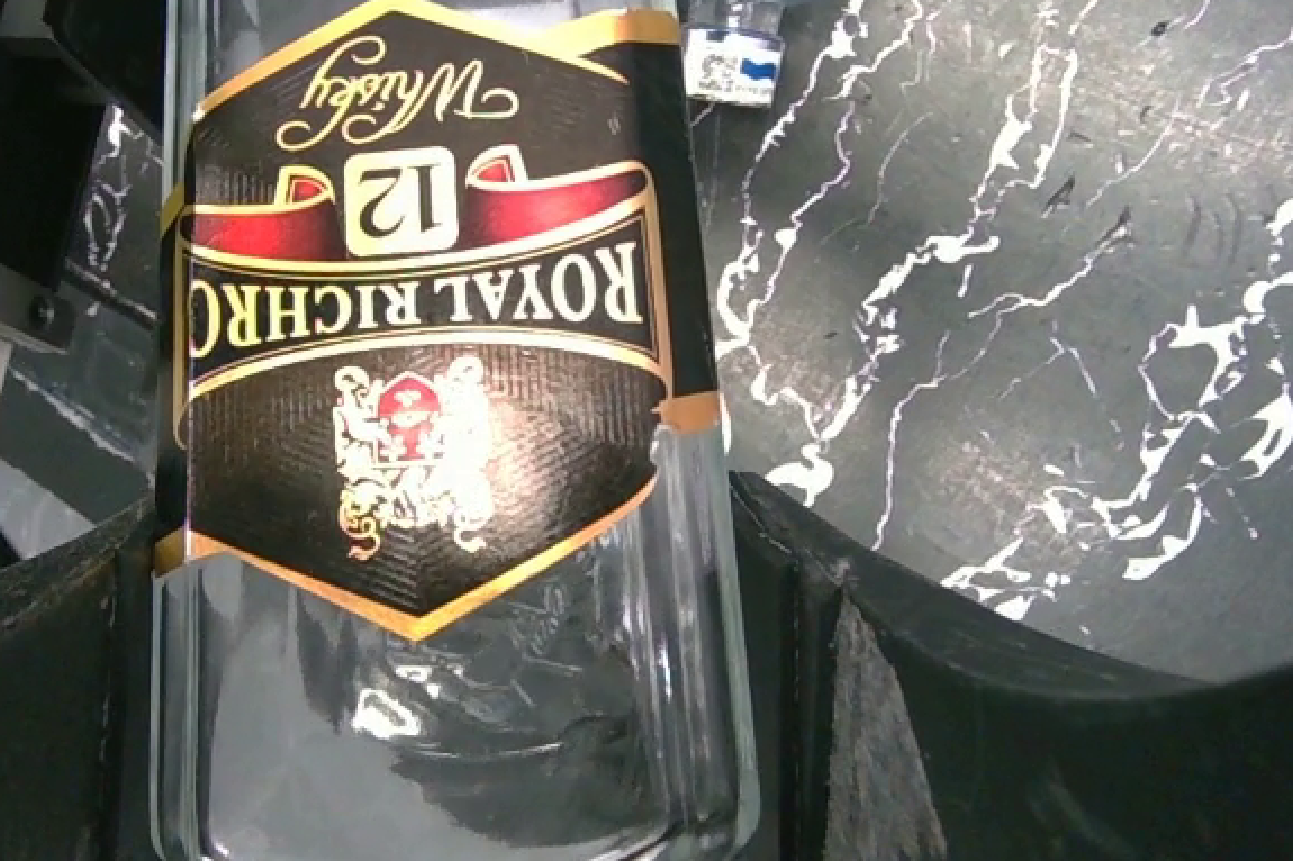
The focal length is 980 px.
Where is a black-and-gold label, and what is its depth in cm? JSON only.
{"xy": [432, 232], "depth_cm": 10.8}
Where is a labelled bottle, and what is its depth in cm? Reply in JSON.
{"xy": [453, 727], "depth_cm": 9.5}
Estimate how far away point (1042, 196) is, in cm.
32.7
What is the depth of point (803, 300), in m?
0.364
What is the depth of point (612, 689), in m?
0.097
